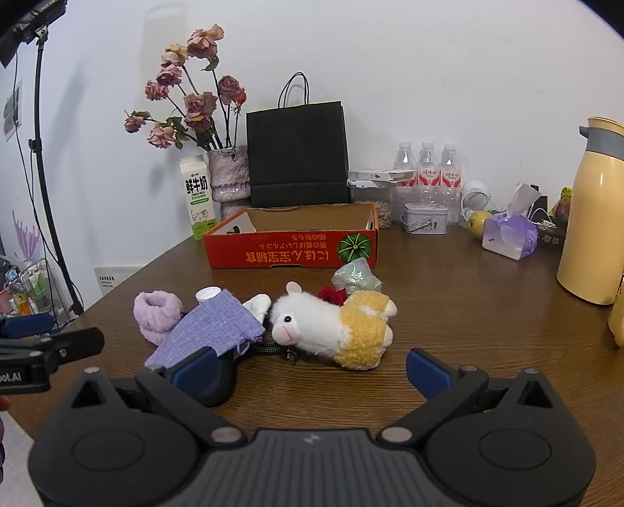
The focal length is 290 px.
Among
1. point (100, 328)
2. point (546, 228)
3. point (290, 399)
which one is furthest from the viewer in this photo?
point (546, 228)

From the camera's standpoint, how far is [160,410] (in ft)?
0.216

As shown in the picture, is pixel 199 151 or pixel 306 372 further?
pixel 199 151

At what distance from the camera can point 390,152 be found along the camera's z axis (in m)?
0.719

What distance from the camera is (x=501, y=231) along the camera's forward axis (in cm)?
50.7

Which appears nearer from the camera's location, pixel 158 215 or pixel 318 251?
pixel 318 251

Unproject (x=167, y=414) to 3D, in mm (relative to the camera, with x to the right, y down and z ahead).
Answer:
(-38, 35, 63)

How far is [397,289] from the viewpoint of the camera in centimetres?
43.0

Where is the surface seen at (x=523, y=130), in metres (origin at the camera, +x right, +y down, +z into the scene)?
(0.609, -0.434, 0.586)

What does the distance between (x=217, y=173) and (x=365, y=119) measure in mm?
426

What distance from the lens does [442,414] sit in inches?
2.44

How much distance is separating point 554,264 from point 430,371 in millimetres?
601

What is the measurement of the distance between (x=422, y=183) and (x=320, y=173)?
0.270m

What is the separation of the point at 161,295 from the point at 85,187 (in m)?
1.114

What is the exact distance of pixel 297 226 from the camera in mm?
722

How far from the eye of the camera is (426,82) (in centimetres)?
60.5

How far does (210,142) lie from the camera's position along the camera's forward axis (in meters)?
0.682

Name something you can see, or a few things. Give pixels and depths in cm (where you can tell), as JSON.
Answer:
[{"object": "white bottle cap", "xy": [208, 295]}, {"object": "yellow thermos", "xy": [596, 218]}, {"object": "white-and-yellow plush sheep", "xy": [335, 326], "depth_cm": 26.3}, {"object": "empty orange cardboard box", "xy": [289, 249], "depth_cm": 51.1}, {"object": "fluffy lilac wristband", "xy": [158, 313], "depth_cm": 31.4}, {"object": "purple woven pouch", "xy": [213, 329], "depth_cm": 29.4}]
